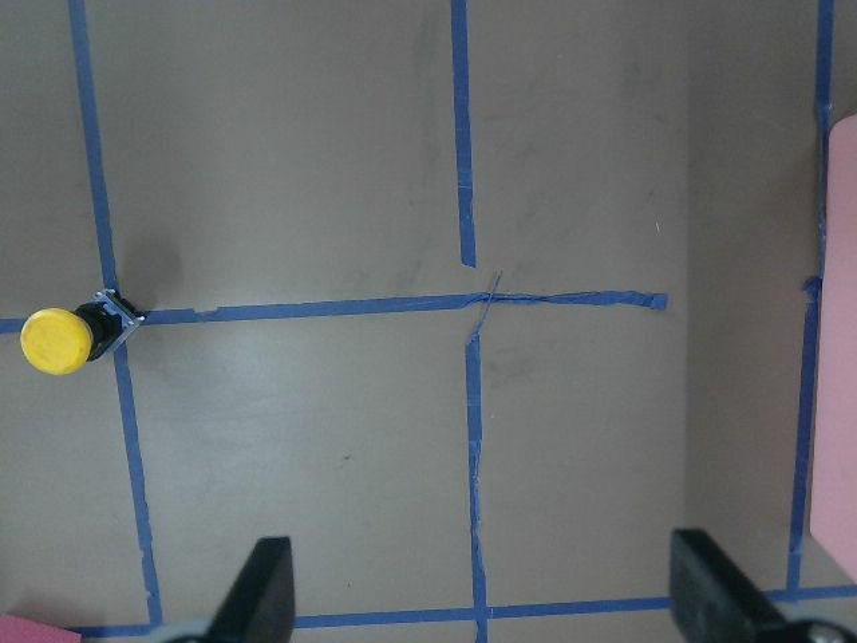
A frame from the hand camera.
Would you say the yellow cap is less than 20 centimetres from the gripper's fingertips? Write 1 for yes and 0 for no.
0

